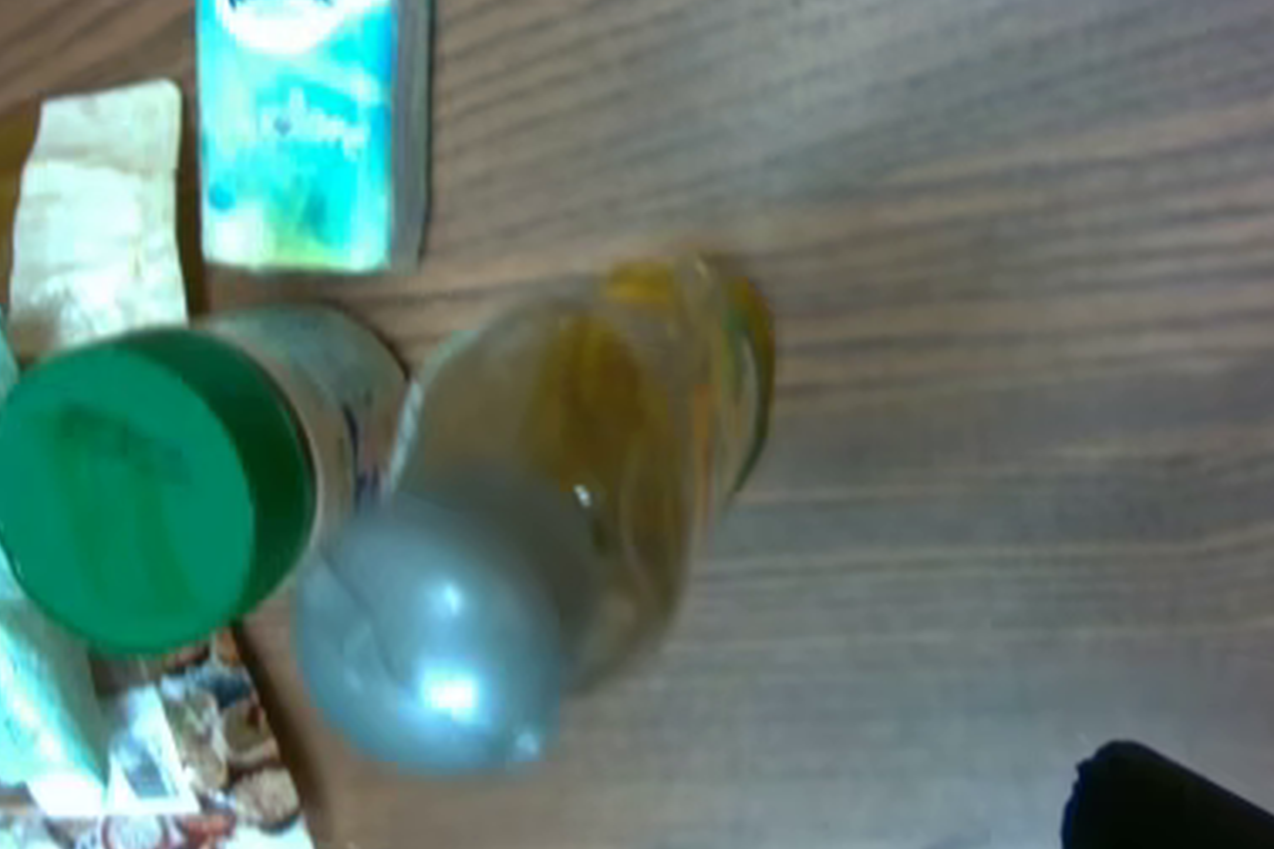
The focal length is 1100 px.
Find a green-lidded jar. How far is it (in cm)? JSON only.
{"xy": [190, 436], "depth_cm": 21.3}
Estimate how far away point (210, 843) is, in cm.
30.8
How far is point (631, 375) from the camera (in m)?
0.152
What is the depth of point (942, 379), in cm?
25.0
